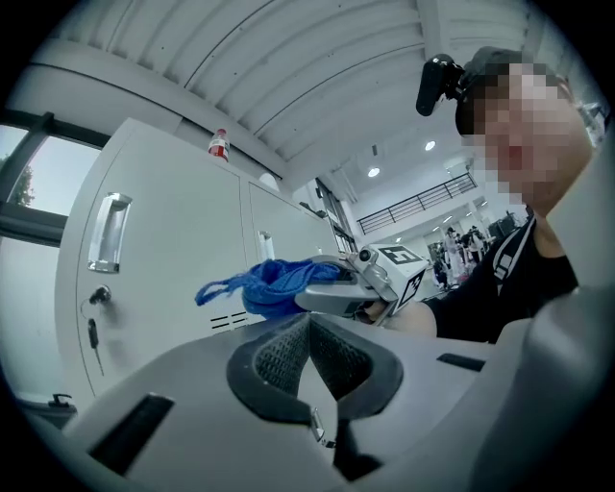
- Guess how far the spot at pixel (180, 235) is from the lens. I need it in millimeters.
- Approximately 177 millimeters
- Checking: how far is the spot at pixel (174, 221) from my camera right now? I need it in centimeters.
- Approximately 17 centimeters
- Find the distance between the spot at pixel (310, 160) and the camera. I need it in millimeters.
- Approximately 1418 millimeters
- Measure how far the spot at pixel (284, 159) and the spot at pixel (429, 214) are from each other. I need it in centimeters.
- Approximately 612 centimeters
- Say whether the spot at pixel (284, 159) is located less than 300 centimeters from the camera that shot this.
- Yes
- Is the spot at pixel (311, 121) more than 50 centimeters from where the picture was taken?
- Yes
